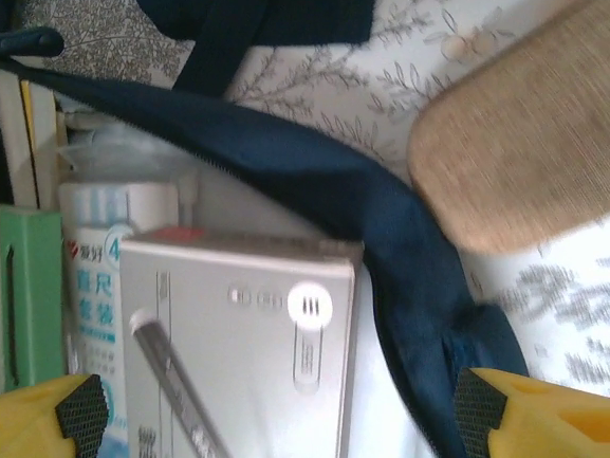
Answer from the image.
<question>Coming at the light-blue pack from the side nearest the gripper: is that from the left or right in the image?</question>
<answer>right</answer>
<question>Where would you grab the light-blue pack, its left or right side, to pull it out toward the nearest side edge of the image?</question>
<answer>left</answer>
